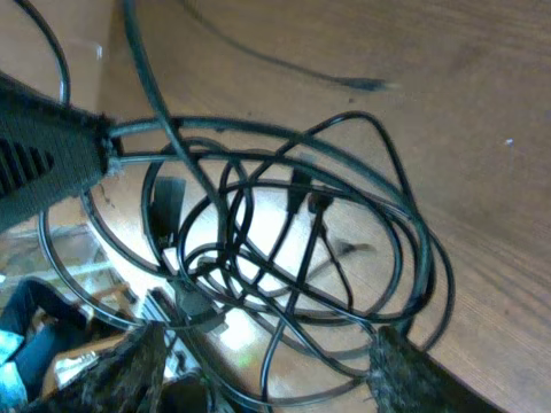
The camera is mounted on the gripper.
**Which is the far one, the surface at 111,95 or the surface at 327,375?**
Looks like the surface at 111,95.

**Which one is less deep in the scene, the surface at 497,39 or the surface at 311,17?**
The surface at 497,39 is closest.

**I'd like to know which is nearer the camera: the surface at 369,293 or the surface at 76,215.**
The surface at 369,293, I think.

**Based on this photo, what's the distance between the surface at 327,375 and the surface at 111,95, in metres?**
0.644 metres

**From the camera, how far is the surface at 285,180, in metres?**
Roughly 0.441 metres.

